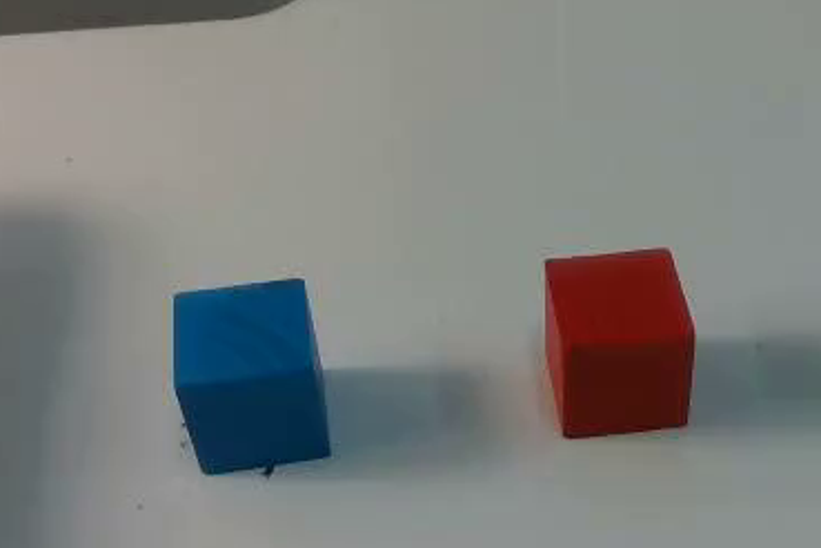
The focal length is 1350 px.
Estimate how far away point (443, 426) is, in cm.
52.7
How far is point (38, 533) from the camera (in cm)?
49.8
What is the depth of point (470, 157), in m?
0.641
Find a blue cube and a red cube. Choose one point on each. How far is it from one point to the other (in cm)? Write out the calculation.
Blue cube: pixel (248, 384), depth ~ 47.9 cm
Red cube: pixel (619, 328), depth ~ 48.7 cm
Difference across the image ~ 13.4 cm
Depth difference = 48.7 - 47.9 = 0.8 cm
Total distance = sqrt(difference across the image**2 + depth difference**2) = sqrt(13.4**2 + 0.8**2) = 13.4 cm
